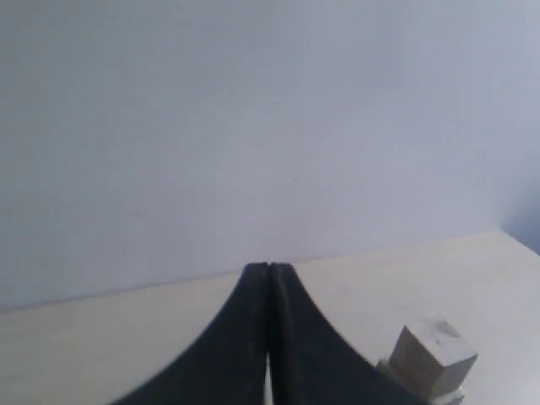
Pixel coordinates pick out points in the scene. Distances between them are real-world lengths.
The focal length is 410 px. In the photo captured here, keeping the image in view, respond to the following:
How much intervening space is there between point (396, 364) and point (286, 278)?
267 mm

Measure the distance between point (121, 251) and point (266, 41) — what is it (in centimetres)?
32.6

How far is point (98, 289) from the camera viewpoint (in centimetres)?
56.8

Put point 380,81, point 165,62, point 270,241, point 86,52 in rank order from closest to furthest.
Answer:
point 86,52, point 165,62, point 380,81, point 270,241

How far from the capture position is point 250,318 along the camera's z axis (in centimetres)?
8.5

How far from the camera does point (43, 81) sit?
0.412 meters

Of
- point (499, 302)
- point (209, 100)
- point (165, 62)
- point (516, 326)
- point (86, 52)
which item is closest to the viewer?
point (86, 52)

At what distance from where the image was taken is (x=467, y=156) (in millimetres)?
772

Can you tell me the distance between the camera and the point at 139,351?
0.529 meters

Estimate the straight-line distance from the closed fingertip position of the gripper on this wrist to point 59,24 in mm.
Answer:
382

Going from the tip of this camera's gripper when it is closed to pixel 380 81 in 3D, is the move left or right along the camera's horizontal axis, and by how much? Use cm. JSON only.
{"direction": "right", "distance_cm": 15.8}

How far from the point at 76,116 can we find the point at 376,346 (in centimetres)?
51.0

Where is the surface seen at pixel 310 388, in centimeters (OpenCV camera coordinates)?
(0.6, 3.0, 6.2)

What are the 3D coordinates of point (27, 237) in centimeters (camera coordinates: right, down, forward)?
(-28.0, 6.3, 48.7)

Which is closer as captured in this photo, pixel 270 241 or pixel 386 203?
pixel 270 241

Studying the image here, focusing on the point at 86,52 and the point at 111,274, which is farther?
the point at 111,274

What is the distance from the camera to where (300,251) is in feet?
2.321

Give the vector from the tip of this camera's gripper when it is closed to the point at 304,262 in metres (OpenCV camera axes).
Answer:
(0.062, 0.108, 0.615)

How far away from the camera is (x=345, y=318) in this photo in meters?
0.657

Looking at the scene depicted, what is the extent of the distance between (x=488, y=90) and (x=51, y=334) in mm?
747

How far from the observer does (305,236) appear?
694 mm

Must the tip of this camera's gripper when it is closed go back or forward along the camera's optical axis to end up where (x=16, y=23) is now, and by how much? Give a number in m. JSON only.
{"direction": "forward", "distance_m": 0.258}

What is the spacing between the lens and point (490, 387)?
23.31 inches

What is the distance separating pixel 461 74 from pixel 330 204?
0.941 feet

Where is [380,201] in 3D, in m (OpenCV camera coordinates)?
(0.196, 0.031, 0.730)

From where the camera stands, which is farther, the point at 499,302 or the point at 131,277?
the point at 499,302

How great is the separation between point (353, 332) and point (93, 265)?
15.21 inches
